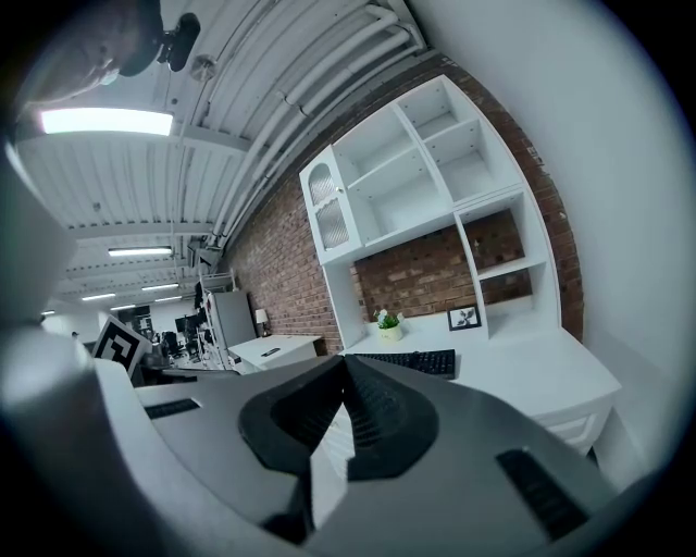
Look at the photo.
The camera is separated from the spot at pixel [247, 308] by 2.46m.
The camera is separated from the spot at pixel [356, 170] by 0.94m.
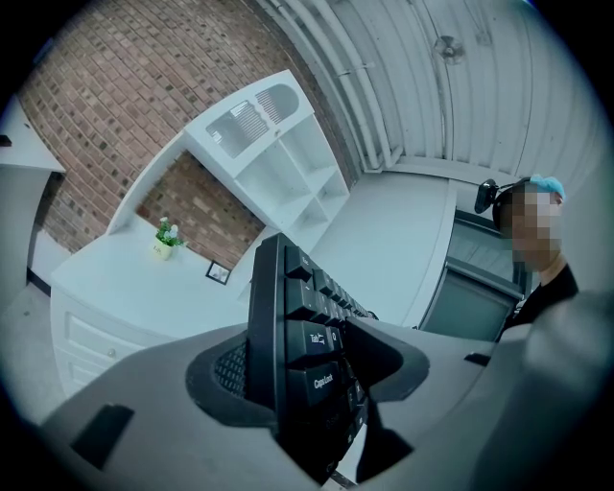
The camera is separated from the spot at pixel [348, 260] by 1.23m.
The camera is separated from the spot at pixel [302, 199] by 0.91m.
